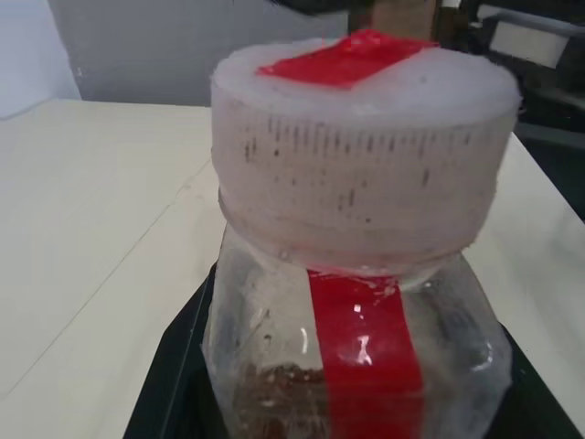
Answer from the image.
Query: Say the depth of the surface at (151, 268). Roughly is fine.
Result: 12 inches
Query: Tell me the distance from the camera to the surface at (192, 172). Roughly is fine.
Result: 18 inches
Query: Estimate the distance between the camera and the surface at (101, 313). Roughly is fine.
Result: 10 inches
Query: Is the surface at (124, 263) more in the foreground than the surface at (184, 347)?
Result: No
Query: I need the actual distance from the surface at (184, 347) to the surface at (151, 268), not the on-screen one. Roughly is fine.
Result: 10 inches
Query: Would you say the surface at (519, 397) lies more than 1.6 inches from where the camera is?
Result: Yes
